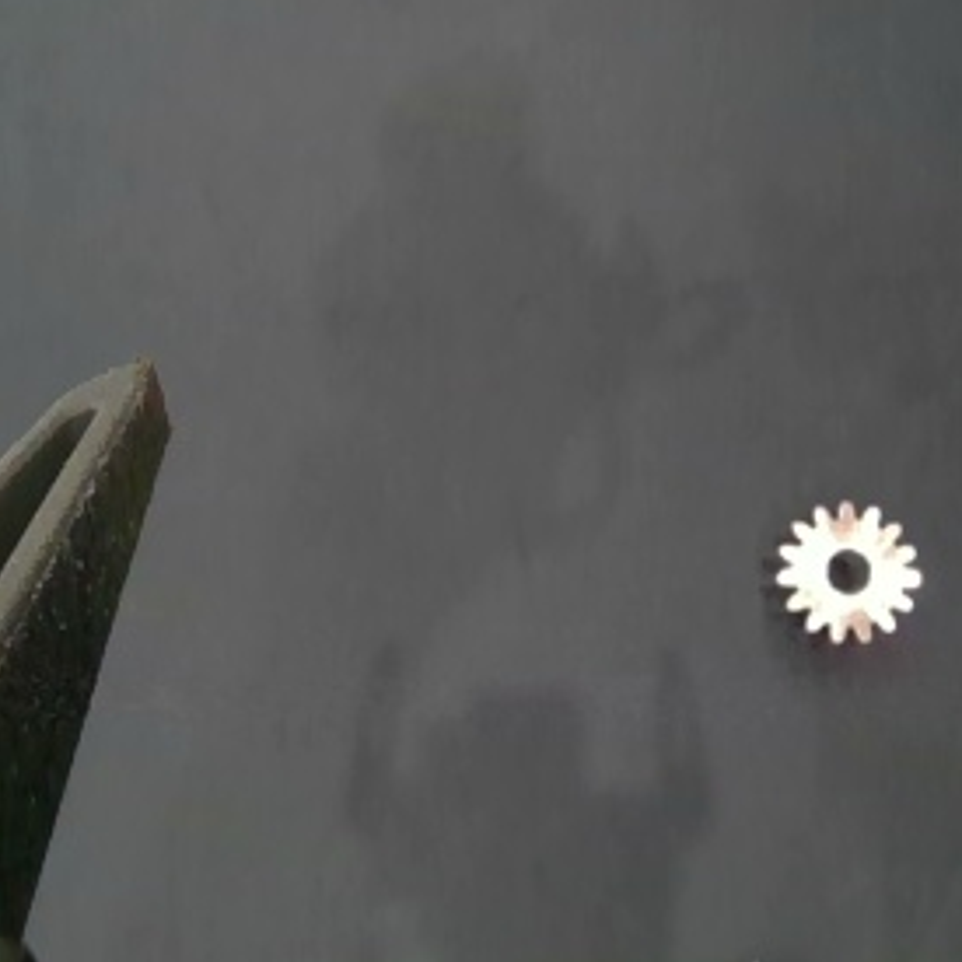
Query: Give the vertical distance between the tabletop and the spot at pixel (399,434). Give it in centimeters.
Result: 0.0 cm.
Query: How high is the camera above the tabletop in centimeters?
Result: 43.8 cm.
